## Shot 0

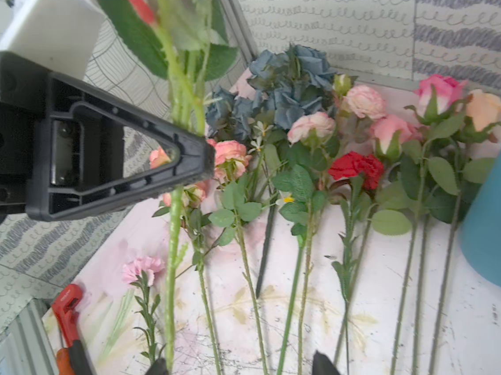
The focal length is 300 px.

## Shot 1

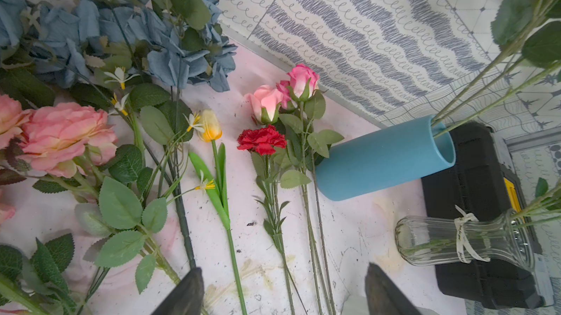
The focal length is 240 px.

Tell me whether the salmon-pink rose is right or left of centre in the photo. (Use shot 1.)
left
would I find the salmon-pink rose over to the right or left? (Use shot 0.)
right
